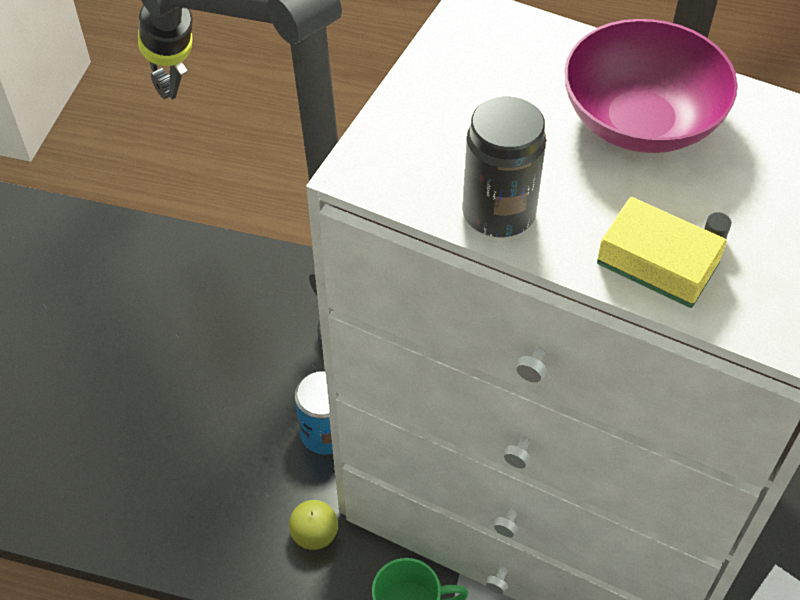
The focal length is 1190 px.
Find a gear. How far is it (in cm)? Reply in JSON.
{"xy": [161, 82], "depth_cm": 176.8}
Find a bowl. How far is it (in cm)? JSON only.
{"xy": [649, 84], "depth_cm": 115.2}
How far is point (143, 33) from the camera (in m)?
1.62
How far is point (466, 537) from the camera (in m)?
1.47
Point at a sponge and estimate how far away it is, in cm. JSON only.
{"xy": [661, 252], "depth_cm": 99.6}
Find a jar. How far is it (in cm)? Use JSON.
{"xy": [503, 166], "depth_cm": 96.9}
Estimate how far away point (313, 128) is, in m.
1.41
